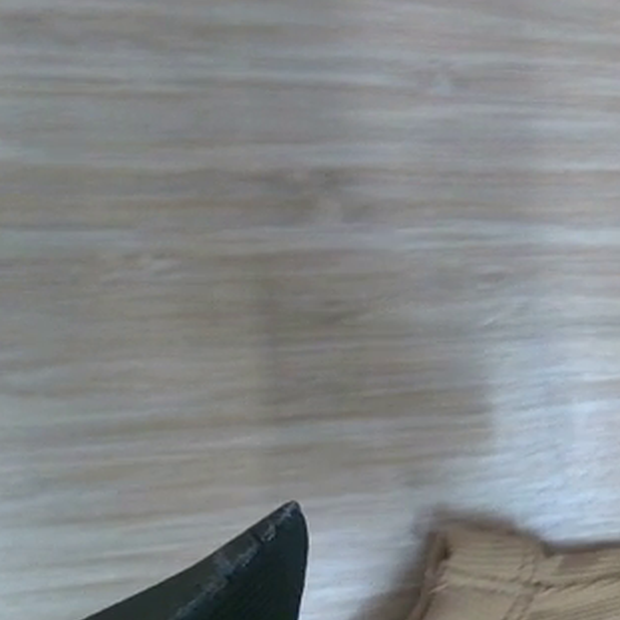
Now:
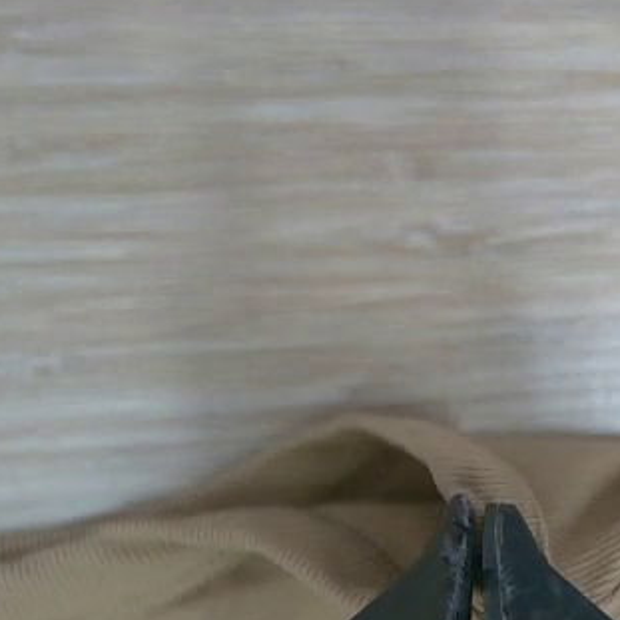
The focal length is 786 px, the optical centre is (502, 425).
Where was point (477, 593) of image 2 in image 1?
on the gripper
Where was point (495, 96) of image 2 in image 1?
[484, 410]
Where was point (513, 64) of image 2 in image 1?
[502, 381]
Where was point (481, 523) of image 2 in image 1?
on the gripper
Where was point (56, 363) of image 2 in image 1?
out of view
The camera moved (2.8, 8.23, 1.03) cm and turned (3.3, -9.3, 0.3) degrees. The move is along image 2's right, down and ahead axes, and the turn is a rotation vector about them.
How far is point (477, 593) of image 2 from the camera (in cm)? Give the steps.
Same point in image 1: it moves with the camera, so can't triangulate
Depth ~ 10.5 cm
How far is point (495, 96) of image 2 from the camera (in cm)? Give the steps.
Same point in image 1: (484, 410)
Lens distortion: small
Corrected for the turn = (484, 410) rotated by (-3.3, 9.3, -0.3) degrees = (612, 455)
Parallax in y = 455 - 96 = 359 px
Pixels from centre = 455 - 425 = 30 px
Depth = (focal length * move down - pixels from centre * move ahead) / parallax = (786 * 8.23 - 30 * 1.03) / 359 = (6468.78 - 30.9) / 359 = 6437.88 / 359 = 17.9 cm
